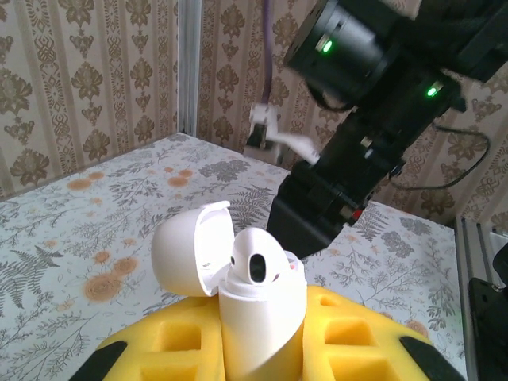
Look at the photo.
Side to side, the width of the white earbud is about 0.5 inches.
